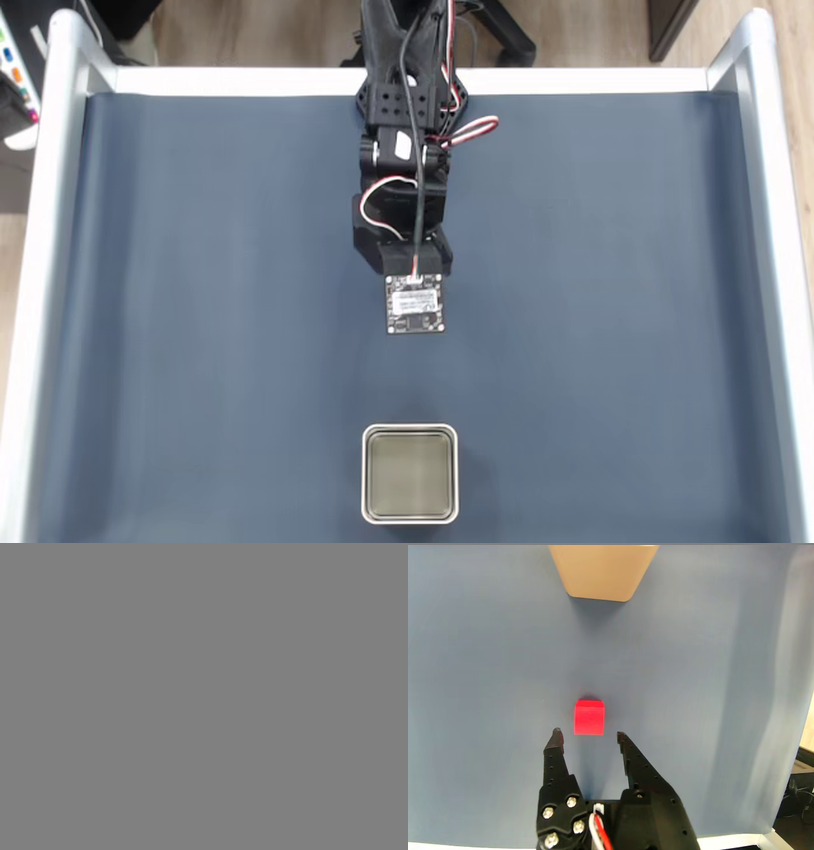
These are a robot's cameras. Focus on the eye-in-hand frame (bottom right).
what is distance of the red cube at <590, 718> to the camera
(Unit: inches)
Maybe 6.5 inches.
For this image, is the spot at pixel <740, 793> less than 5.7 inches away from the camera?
Nope
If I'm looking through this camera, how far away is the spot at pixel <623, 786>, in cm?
20.9 centimeters, roughly.
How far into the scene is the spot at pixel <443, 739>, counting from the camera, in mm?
About 184 millimeters from the camera.
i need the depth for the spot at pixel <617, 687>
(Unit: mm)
It's roughly 191 millimeters from the lens.
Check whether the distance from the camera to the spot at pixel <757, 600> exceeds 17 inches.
Nope
